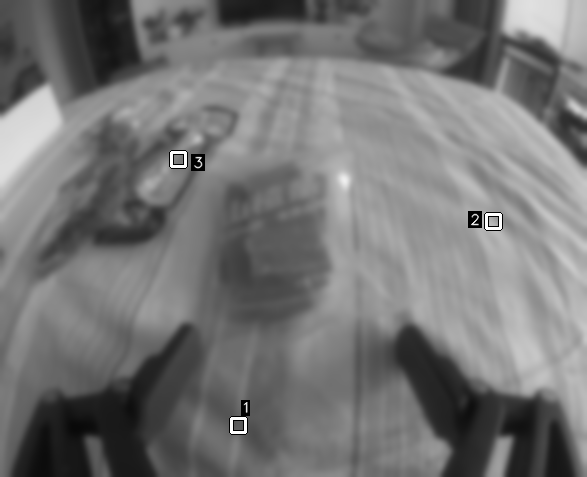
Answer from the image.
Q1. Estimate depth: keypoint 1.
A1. 81 mm.

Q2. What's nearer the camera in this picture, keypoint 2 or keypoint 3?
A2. Keypoint 2.

